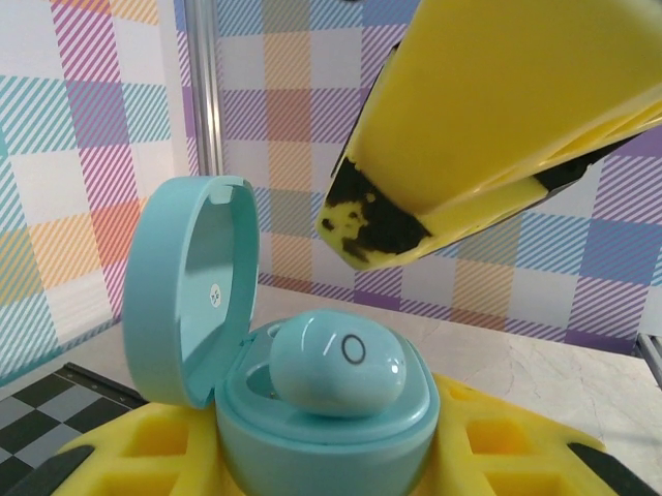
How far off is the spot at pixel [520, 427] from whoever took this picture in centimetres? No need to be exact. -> 7 cm
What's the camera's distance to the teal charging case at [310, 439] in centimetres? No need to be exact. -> 6 cm
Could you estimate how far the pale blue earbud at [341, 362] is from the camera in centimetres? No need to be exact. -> 7 cm
